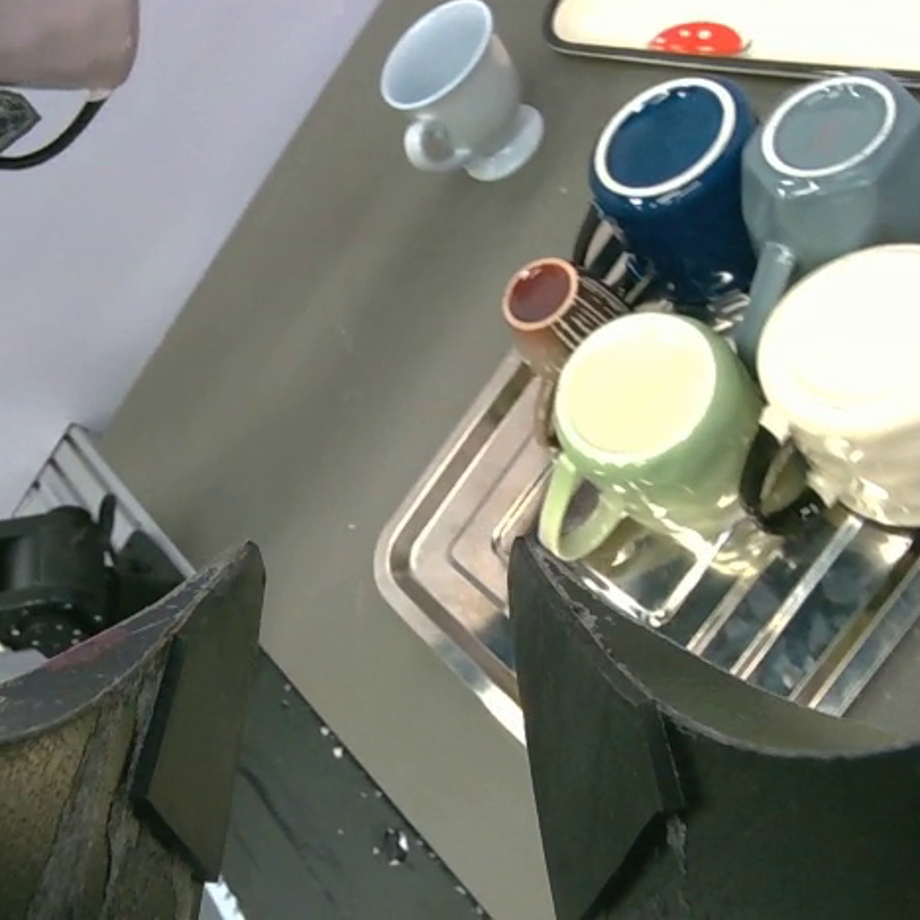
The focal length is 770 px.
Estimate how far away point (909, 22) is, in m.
0.415
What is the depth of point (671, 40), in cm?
51.1
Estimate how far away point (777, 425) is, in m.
0.302
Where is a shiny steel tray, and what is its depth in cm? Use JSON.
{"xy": [801, 616], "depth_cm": 34.4}
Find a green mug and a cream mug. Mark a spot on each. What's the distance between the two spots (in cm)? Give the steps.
Green mug: at (655, 403), depth ≈ 32.5 cm
Cream mug: at (897, 378), depth ≈ 27.0 cm
Offset across the image ≈ 6.9 cm
Depth offset = 32.5 − 27.0 = 5.5 cm
Distance = √(offset across the image² + depth offset²) = √(6.9² + 5.5²) = 8.8 cm
